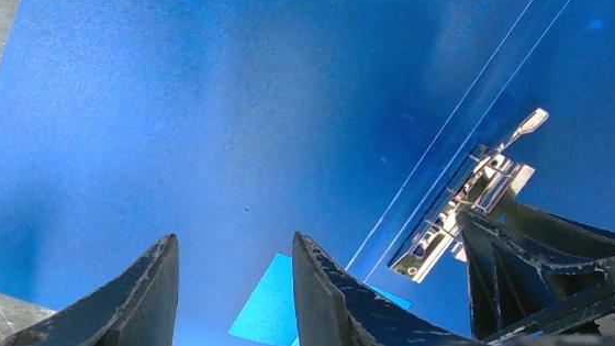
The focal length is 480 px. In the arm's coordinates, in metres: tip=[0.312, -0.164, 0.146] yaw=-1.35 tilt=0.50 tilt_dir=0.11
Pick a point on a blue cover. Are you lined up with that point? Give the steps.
Blue cover: at (261, 71)
Spot straight below the gripper: (223, 133)
Error right in the image: about 0.021 m
Error up in the image: about 0.035 m
Image right, in the arm's axes = (cos(yaw), sin(yaw)) = (cos(-1.35), sin(-1.35)) = (0.219, -0.976)
Image up, in the arm's axes = (-sin(yaw), cos(yaw)) = (0.976, 0.219)
Move = error right * image right + error up * image up = 0.021 * (0.219, -0.976) + 0.035 * (0.976, 0.219) = (0.039, -0.013) m
Target = tip + move = (0.312, -0.164) + (0.039, -0.013) = (0.351, -0.177) m
Length of the move = sqrt(0.039^2 + (-0.013)^2) = 0.041 m
Lined up (within 0.02 m)? 0.041 >= 0.02, so no
